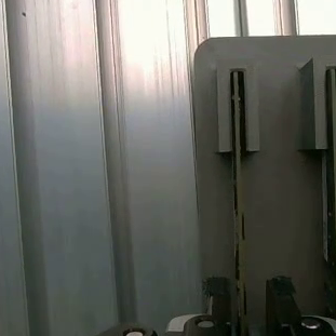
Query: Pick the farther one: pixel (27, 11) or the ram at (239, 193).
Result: Pixel (27, 11) is further away.
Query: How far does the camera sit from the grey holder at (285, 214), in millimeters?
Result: It's about 178 mm away.
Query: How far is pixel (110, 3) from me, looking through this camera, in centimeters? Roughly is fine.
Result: Its depth is about 19 cm.
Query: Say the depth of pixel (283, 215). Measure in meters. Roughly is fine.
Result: That's 0.18 m.
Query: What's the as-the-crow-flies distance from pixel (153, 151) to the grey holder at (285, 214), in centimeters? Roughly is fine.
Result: About 6 cm apart.
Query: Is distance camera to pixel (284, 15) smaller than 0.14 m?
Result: no
